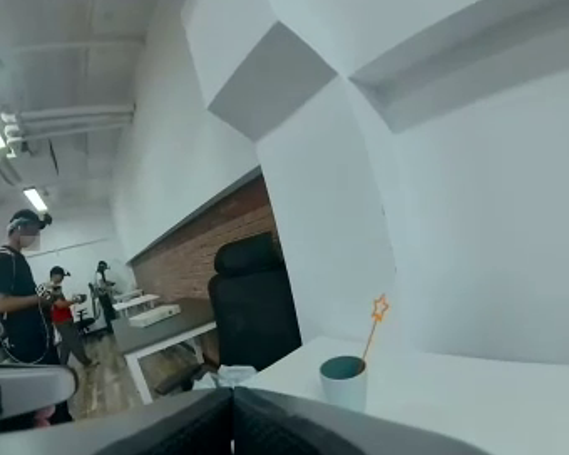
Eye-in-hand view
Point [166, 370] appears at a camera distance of 2.18 m.
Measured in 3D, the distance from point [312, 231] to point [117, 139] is 3.55 m.
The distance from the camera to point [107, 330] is 3.83 m.
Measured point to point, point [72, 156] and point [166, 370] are 3.30 m apart.
